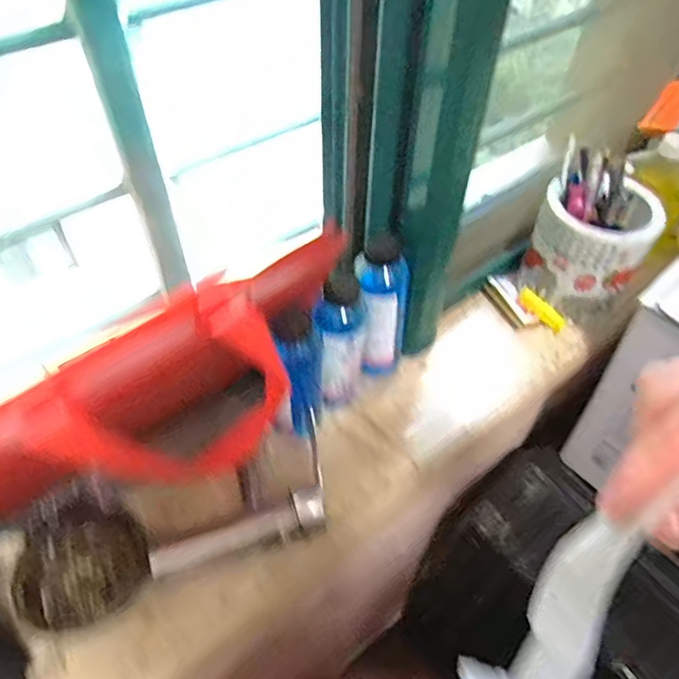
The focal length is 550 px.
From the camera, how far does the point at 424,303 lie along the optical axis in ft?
1.704

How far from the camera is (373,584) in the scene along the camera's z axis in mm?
769

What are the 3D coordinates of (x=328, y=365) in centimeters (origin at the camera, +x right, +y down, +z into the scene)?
(-1.0, 2.2, 47.6)

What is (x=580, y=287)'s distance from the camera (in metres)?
0.570

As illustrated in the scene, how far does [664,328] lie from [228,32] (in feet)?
1.733

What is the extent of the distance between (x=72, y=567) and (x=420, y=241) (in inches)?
14.13

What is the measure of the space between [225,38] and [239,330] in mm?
414

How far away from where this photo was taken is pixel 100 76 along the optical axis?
35.2 cm

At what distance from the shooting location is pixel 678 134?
610 mm

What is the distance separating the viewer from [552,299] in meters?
0.596

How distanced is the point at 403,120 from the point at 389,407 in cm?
26.6

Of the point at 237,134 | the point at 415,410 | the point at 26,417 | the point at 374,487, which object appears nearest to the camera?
the point at 26,417

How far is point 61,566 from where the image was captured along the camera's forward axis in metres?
0.373

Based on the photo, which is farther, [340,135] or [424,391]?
[424,391]

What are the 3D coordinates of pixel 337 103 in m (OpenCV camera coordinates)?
(-0.001, -0.180, 0.418)

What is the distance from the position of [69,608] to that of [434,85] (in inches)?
16.99

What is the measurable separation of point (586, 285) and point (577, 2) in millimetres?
570

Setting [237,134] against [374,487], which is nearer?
[374,487]

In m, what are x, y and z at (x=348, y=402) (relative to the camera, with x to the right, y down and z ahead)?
(0.009, 0.062, 0.537)

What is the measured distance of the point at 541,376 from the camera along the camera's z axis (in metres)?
0.566

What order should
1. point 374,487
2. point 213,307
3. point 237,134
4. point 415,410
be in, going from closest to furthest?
1. point 213,307
2. point 374,487
3. point 415,410
4. point 237,134

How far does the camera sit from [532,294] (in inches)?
23.96
